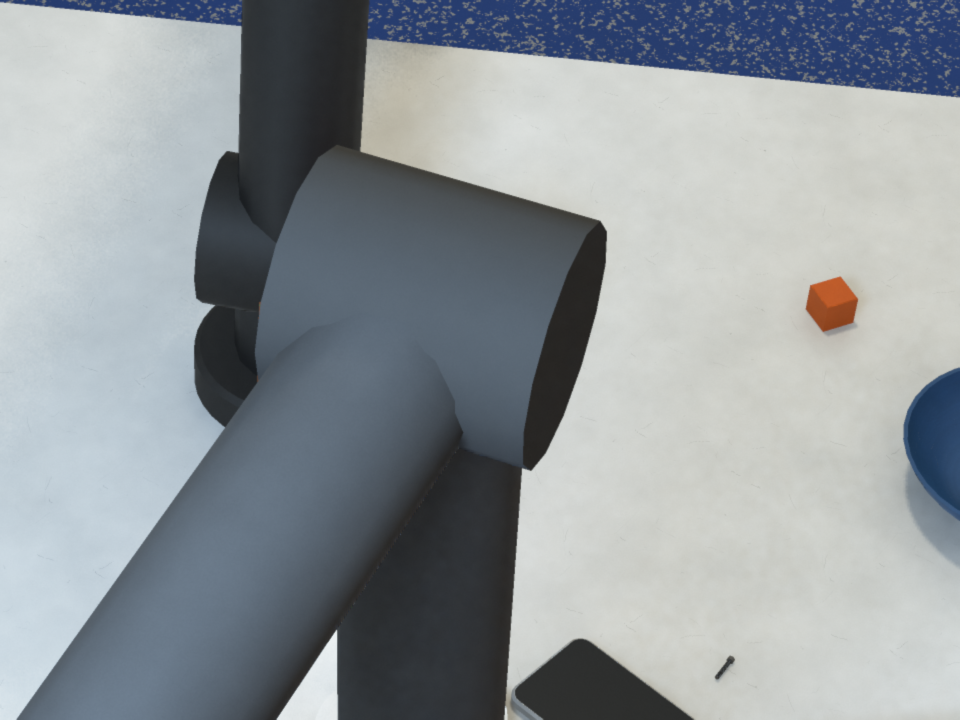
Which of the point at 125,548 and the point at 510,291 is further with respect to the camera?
the point at 125,548

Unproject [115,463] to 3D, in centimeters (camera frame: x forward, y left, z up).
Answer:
(203.4, 24.2, -6.9)

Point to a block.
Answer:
(831, 304)

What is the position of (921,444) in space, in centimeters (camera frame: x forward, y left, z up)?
(206.3, -29.8, -5.7)

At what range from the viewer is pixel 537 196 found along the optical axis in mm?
2245

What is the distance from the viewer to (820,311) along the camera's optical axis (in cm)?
215.8

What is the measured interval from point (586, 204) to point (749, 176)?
12.9cm

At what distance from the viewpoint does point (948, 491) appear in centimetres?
205.5

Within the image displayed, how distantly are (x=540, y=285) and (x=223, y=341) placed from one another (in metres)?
0.979

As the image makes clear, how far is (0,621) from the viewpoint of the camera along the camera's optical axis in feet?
6.344

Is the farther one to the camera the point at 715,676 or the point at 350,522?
the point at 715,676

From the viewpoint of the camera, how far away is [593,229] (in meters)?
1.139

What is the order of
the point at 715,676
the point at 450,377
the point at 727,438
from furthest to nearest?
1. the point at 727,438
2. the point at 715,676
3. the point at 450,377

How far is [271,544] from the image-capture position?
1.075 meters

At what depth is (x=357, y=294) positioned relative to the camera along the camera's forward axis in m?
1.121

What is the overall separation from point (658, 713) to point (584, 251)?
0.818 metres

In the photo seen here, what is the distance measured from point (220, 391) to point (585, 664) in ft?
1.033

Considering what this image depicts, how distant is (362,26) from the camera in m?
1.869
